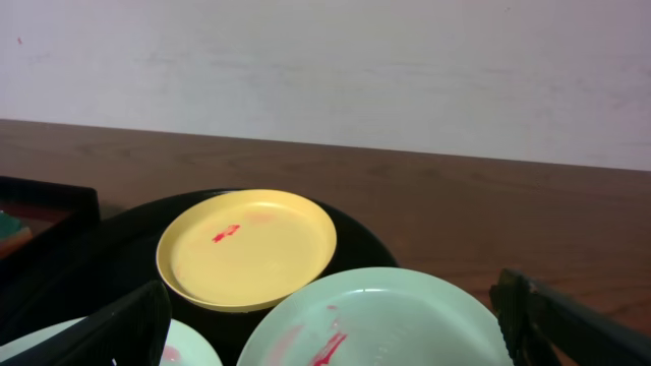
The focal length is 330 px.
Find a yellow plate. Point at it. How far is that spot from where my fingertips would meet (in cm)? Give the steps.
Where the fingertips would meet: at (321, 302), depth ~ 9.5 cm
Yellow plate: at (247, 245), depth ~ 36.7 cm
Forward = object depth - fingertip depth = 36.7 - 9.5 = 27.2 cm
Right of the fingertips ~ -8.3 cm
Down from the fingertips ~ 3.6 cm
Total distance = sqrt(forward**2 + right**2 + down**2) = sqrt(27.2**2 + (-8.3)**2 + 3.6**2) = 28.7 cm
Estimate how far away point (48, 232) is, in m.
0.33
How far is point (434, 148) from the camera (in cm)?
60.0
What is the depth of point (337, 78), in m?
0.57
